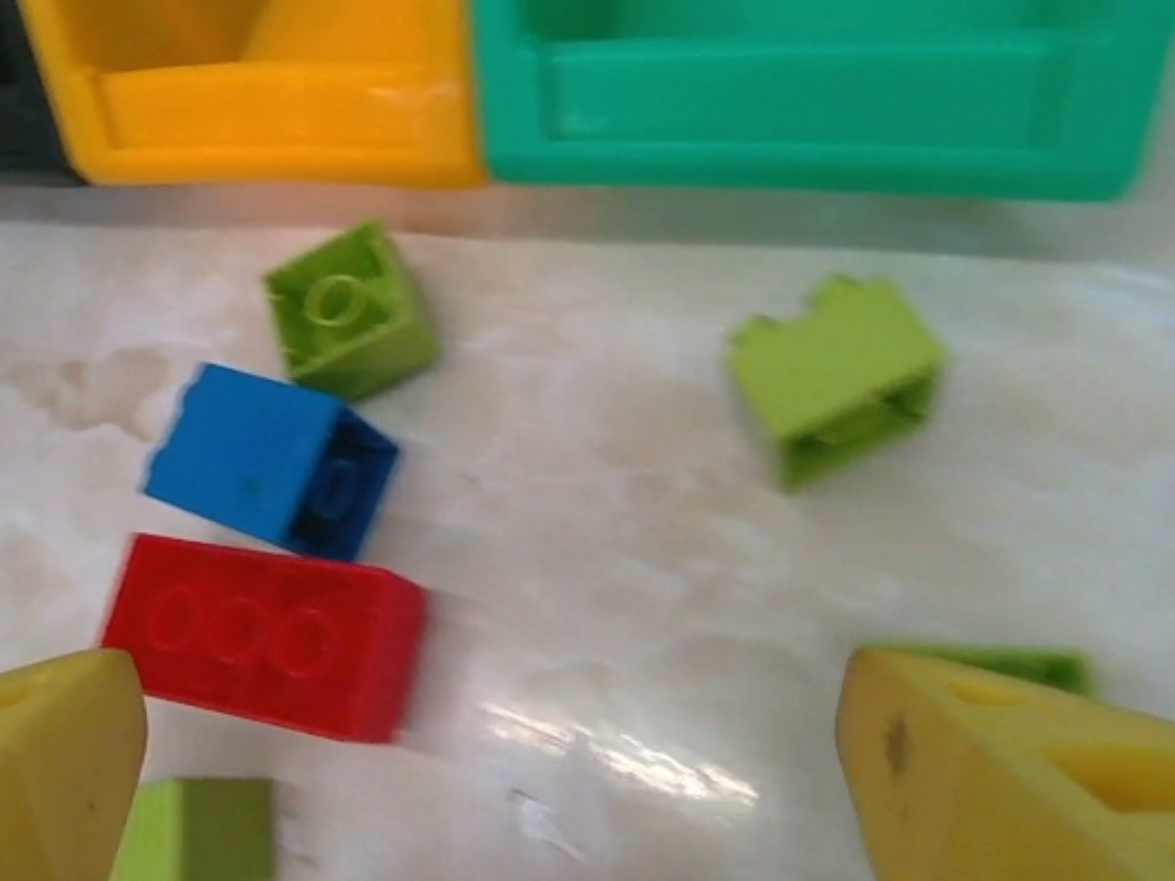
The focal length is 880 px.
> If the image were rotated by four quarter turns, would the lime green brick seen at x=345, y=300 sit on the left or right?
left
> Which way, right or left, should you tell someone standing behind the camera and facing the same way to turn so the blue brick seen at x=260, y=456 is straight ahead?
left
